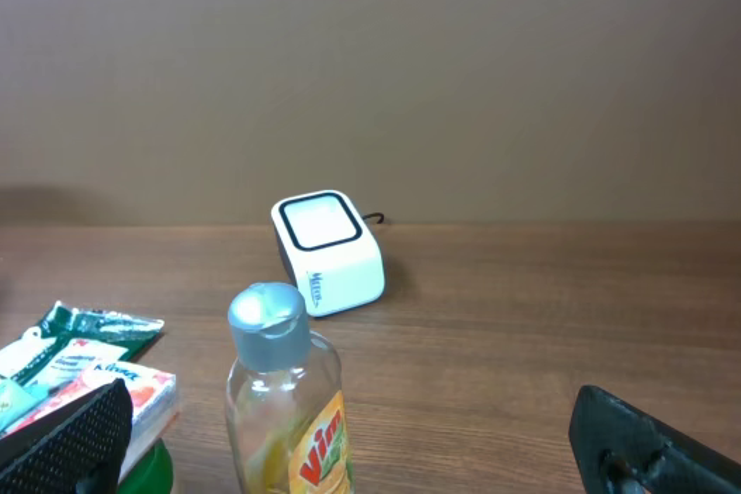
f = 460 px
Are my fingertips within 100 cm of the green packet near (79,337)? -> Yes
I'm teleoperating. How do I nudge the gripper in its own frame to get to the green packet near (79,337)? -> Left by 26.4 cm, then down by 19.6 cm, then forward by 28.5 cm
